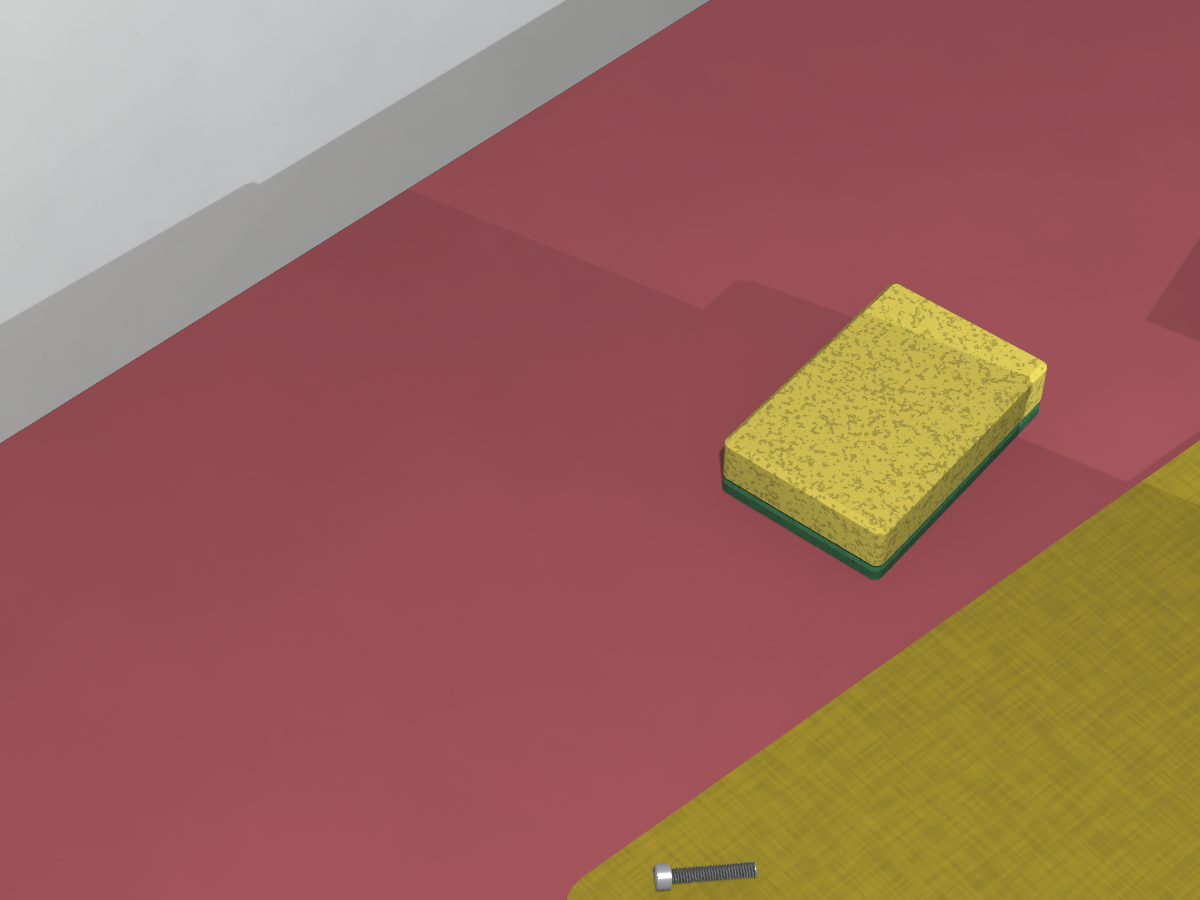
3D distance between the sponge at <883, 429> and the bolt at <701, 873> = 18 cm.
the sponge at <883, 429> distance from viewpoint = 82 cm.
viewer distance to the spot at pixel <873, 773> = 76 cm.
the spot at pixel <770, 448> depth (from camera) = 82 cm.
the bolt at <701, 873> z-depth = 73 cm.
